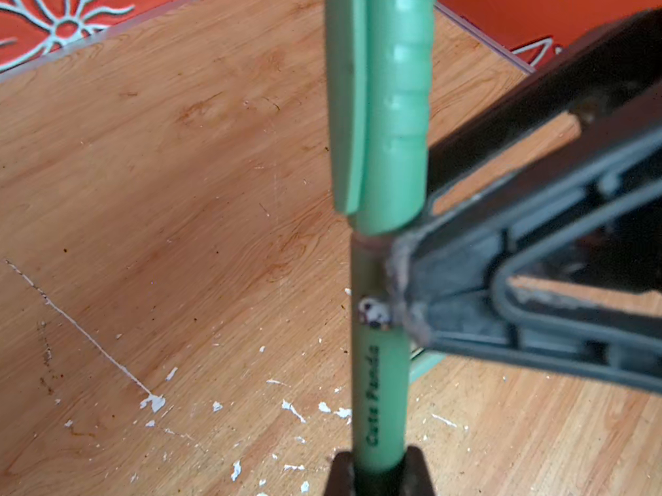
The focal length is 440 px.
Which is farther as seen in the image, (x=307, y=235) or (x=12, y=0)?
(x=12, y=0)

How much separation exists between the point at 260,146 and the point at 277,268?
13.4 cm

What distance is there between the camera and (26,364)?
357 millimetres

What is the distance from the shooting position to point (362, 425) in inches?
3.24

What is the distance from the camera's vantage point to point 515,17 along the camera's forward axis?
1.988 ft

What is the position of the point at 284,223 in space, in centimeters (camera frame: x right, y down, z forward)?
(-4.2, -2.4, 42.6)

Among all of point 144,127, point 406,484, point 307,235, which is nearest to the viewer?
point 406,484

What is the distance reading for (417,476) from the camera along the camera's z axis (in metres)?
0.08

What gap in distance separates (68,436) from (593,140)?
0.38 metres

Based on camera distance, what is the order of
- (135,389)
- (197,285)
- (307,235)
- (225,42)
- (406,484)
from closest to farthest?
(406,484) < (135,389) < (197,285) < (307,235) < (225,42)

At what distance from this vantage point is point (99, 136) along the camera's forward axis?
45.8cm

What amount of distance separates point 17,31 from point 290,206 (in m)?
0.35

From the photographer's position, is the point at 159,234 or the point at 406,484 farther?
the point at 159,234

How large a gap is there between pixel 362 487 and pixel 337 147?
0.198 feet

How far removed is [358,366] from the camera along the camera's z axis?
0.08 meters

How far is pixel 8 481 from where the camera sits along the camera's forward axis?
32.3cm

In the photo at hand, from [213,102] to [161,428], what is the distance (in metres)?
0.31

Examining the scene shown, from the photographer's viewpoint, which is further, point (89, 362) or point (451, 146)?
point (89, 362)

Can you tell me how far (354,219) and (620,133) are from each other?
0.04 meters

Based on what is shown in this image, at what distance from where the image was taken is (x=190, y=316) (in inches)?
14.95

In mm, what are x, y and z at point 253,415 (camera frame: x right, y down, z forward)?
(-57, 117, 348)

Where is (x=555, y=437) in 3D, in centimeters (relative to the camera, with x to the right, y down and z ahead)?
(18.2, 14.2, 34.9)

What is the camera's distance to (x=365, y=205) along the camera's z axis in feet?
0.22
